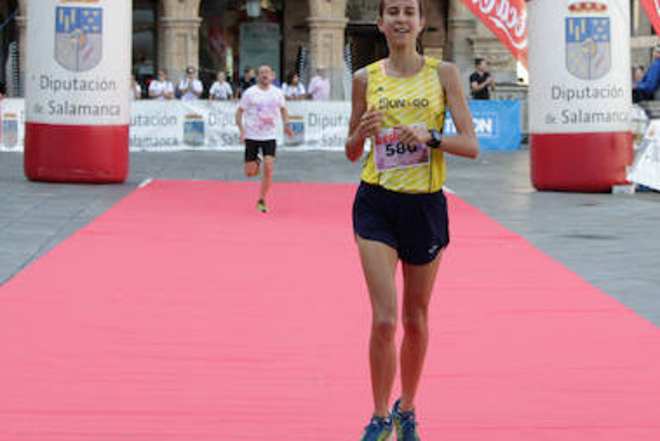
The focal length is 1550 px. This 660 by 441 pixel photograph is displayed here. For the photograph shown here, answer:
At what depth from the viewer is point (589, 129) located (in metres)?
17.5

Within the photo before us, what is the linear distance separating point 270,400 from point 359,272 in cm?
408

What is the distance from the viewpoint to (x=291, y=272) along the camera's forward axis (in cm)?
1064

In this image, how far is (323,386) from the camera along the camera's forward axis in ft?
22.6

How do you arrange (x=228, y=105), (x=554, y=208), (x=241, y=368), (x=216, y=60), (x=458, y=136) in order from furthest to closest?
1. (x=216, y=60)
2. (x=228, y=105)
3. (x=554, y=208)
4. (x=241, y=368)
5. (x=458, y=136)

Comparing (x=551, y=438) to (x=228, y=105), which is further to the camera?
(x=228, y=105)

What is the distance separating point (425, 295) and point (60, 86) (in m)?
12.3

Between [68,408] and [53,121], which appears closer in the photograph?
[68,408]

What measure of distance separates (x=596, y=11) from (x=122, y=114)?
18.1 feet

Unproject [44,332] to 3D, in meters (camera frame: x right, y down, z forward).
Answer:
(-1.48, 0.57, 8.16)

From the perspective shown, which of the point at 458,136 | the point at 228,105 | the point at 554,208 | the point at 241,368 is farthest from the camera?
the point at 228,105

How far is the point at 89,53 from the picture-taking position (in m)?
17.2

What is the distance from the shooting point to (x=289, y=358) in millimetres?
7513

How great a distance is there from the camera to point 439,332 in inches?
326

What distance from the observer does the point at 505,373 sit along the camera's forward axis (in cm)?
718

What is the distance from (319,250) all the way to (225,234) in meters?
1.30

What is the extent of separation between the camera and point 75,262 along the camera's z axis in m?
11.0

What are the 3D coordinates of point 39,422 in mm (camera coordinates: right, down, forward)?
(-1121, 777, 6091)

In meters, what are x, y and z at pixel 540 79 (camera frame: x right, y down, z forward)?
(2.39, -1.60, 17.53)

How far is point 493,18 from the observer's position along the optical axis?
2449 centimetres

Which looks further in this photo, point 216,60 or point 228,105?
point 216,60

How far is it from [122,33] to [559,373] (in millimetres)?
11157

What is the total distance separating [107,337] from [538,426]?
2.74 metres
